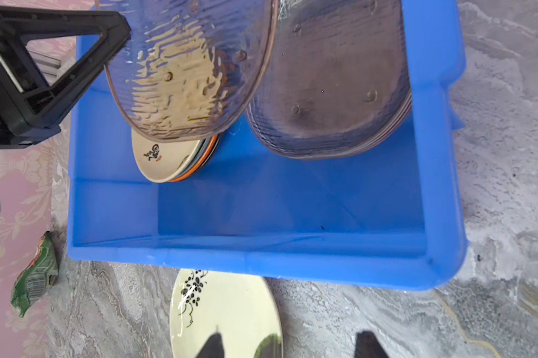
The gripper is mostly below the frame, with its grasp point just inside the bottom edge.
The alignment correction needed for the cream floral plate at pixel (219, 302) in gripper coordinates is 66 millimeters to the left and 175 millimeters down.
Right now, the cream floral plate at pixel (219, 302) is 256 millimeters from the gripper tips.
